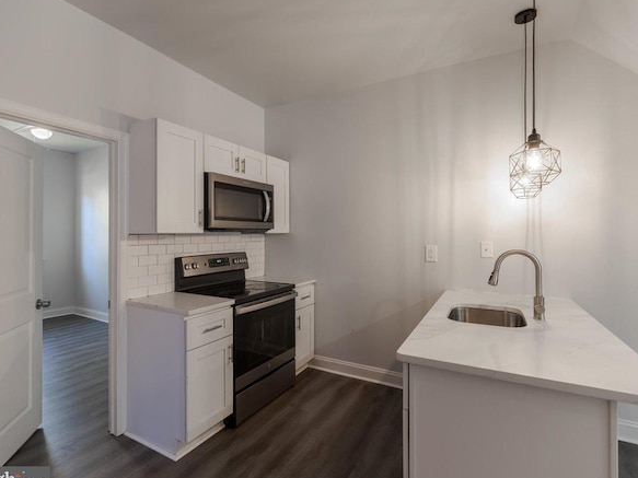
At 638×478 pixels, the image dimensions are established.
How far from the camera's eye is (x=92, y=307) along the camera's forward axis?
17.0 ft

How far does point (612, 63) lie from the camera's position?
84.7 inches

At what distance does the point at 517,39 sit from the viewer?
7.47 feet

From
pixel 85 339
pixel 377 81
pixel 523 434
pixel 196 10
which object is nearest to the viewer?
pixel 523 434

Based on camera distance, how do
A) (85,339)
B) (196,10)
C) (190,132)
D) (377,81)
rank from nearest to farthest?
(196,10) → (190,132) → (377,81) → (85,339)

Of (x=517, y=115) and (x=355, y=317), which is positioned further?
(x=355, y=317)

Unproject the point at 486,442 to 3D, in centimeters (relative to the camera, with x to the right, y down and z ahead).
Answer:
(60, 72, 121)

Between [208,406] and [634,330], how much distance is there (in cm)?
276

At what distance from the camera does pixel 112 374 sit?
2207 millimetres

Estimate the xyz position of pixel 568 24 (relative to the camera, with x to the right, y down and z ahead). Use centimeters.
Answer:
(160, -138, 212)

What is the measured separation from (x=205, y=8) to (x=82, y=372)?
3.33 metres

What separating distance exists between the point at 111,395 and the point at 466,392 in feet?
7.23

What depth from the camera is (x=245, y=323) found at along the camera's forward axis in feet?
7.73

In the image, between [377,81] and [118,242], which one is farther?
[377,81]

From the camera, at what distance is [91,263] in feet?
16.9

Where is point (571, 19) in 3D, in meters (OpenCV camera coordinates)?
(1.58, -1.38, 2.06)

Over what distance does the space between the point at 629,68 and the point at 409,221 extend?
1676 millimetres

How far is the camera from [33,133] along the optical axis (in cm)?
365

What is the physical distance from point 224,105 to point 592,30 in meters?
2.75

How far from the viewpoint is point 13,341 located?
195 cm

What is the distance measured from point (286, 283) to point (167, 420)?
1289 millimetres

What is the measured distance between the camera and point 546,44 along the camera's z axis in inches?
91.4

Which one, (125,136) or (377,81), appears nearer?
(125,136)
